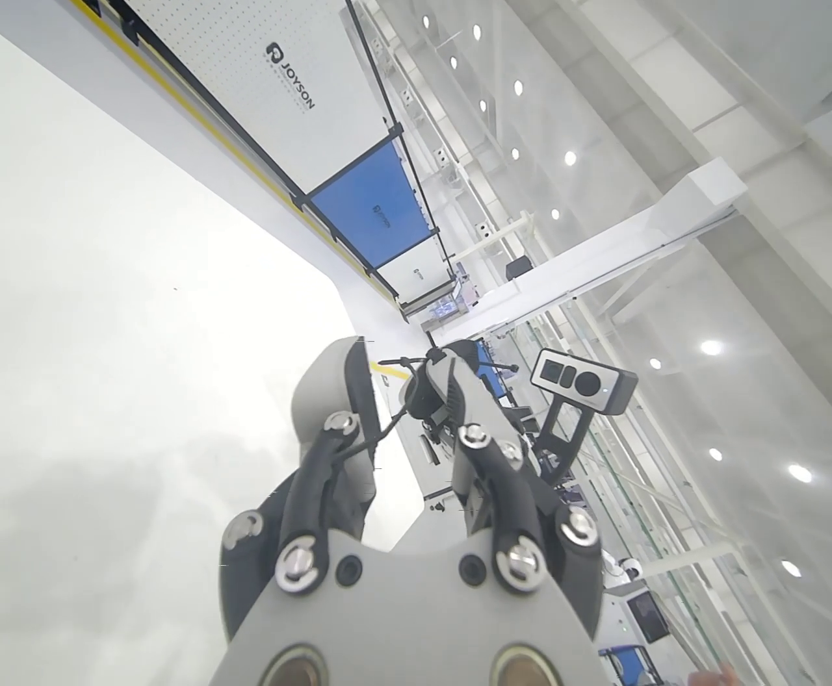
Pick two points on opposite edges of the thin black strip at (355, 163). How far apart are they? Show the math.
True size ~ 69.3 cm
Edge pixels: (312, 198), (401, 126)
Size in the image = sqrt((401 - 312)**2 + (198 - 126)**2) = 114 px
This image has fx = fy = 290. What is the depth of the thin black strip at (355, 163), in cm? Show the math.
Depth = focal length * true size / size in the image = 290 * 69.3 / 114 = 176.3 cm
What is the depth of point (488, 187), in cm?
458.8
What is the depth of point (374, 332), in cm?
217.3
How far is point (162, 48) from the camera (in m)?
1.164
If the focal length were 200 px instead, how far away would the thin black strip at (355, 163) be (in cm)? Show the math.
Depth = focal length * true size / size in the image = 200 * 69.3 / 114 = 121.6 cm
